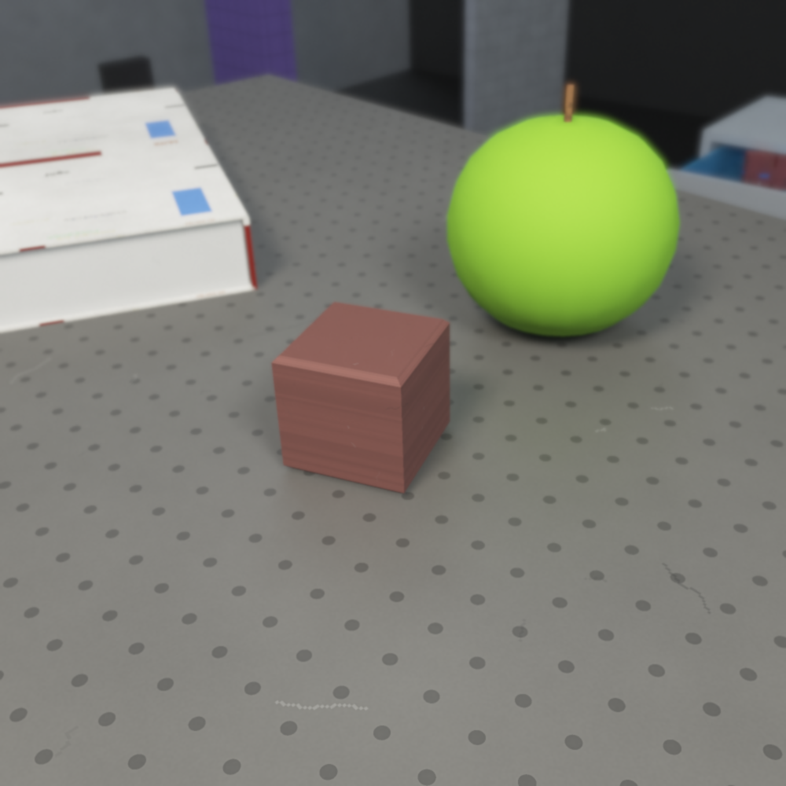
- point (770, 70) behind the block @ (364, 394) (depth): 3.051m
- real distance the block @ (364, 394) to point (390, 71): 4.292m
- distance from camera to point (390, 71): 4.230m
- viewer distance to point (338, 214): 0.380m
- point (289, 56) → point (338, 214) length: 1.956m
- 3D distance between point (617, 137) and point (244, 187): 0.206m
